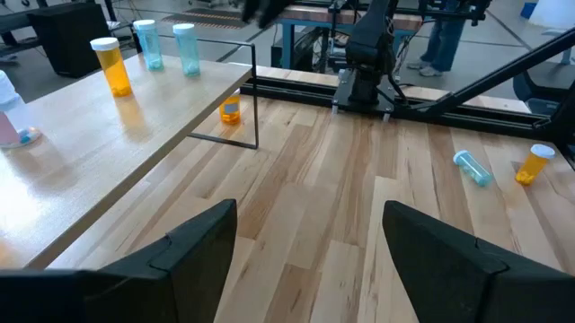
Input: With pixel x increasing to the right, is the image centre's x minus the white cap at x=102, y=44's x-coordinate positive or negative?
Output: Positive
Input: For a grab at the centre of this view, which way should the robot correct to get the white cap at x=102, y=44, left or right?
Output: Left
